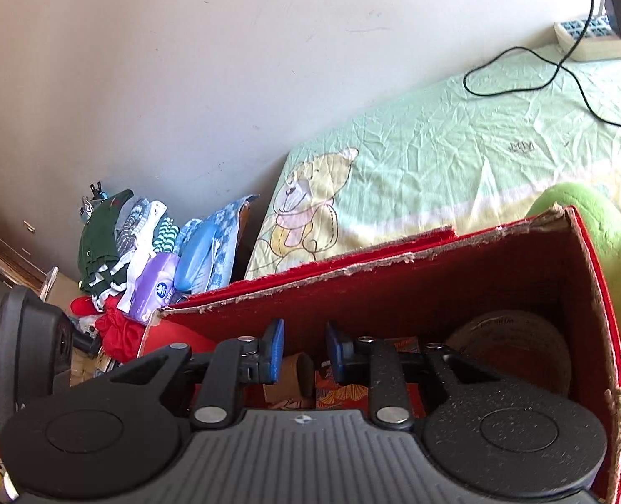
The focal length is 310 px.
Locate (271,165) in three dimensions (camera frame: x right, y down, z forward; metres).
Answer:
(-0.081, -0.183, 0.632)

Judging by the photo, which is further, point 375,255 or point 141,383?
point 375,255

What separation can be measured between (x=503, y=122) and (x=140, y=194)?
860 millimetres

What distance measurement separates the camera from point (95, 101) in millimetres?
521

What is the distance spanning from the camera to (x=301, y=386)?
0.739ft

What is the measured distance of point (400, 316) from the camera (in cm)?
16.6

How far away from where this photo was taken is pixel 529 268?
11.2 centimetres

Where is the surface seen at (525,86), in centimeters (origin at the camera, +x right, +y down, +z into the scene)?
(28.2, -21.4, 28.8)

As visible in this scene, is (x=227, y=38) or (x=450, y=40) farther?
(x=227, y=38)

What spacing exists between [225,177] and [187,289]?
11.19 inches

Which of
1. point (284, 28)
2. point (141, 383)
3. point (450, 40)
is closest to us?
point (141, 383)

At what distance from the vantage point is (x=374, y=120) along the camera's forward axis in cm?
45.7

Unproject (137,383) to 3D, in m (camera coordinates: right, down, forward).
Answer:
(-0.046, 0.036, 0.068)

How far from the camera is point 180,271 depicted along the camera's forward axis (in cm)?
54.1

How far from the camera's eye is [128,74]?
46.6cm

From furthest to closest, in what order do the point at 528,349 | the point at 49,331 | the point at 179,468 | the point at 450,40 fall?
the point at 450,40, the point at 528,349, the point at 49,331, the point at 179,468

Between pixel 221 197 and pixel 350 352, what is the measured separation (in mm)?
704

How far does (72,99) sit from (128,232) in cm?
37.8

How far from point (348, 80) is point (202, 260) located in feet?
1.338

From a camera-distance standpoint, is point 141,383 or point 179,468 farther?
point 141,383

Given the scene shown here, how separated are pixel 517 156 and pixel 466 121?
10.0 centimetres

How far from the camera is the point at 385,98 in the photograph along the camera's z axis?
46.4cm

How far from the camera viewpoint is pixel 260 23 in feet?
1.253
